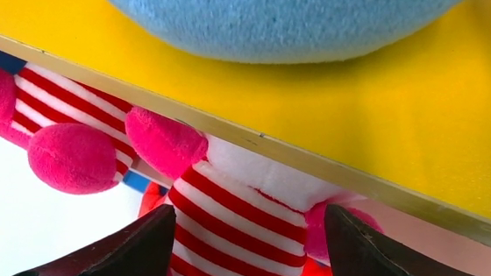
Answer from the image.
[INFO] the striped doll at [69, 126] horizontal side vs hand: left
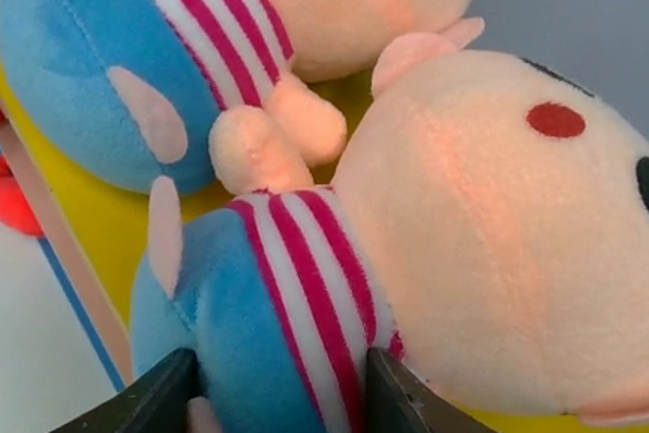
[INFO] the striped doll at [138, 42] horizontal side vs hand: left
